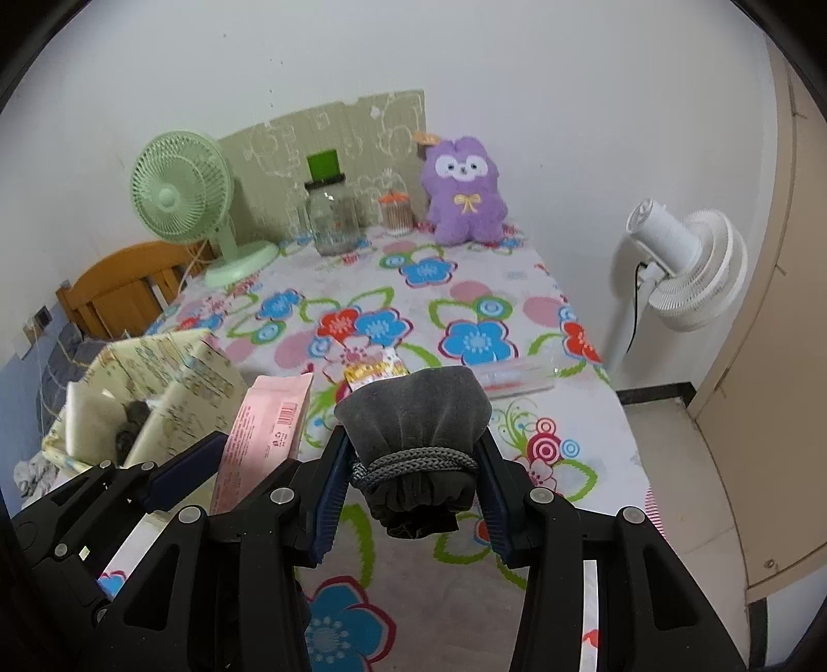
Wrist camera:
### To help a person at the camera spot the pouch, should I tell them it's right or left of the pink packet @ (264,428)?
right

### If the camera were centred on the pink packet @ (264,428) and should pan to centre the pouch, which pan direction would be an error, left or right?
left

